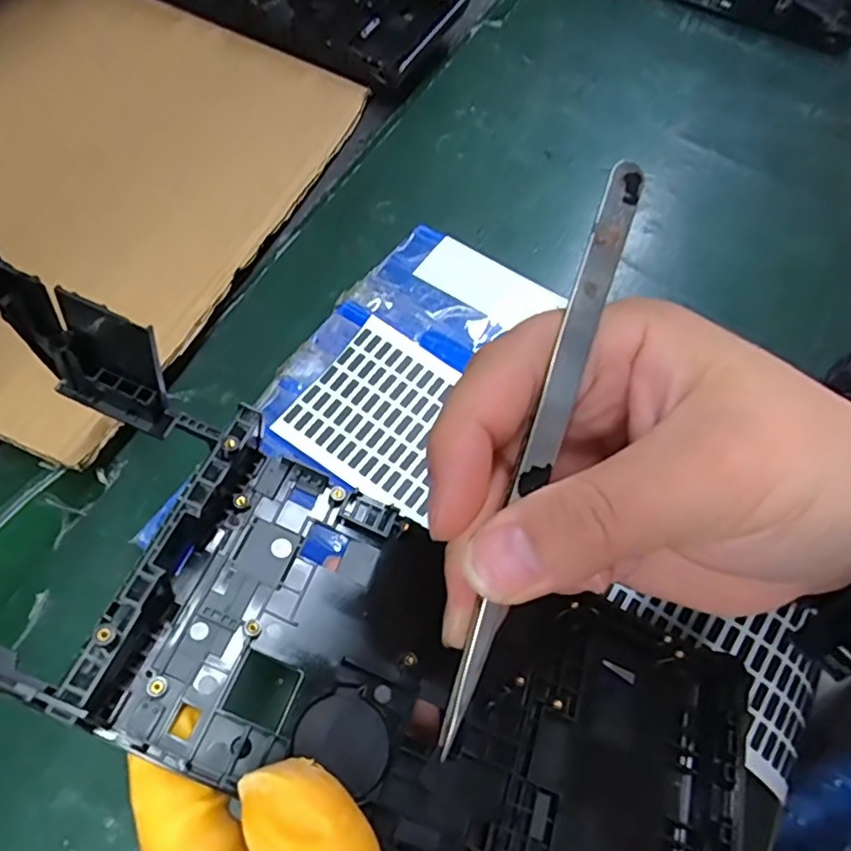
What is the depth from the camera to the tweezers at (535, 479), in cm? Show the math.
Edge pixels: (633, 164), (441, 762)
Actual size across the view ≈ 13.5 cm
Size in the image = sqrt((633 - 441)^2 + (762 - 164)^2) = 628 px
Focal length ≈ 600 px
Depth = focal length * actual size / size in the image = 600 * 13.5 / 628 = 12.9 cm
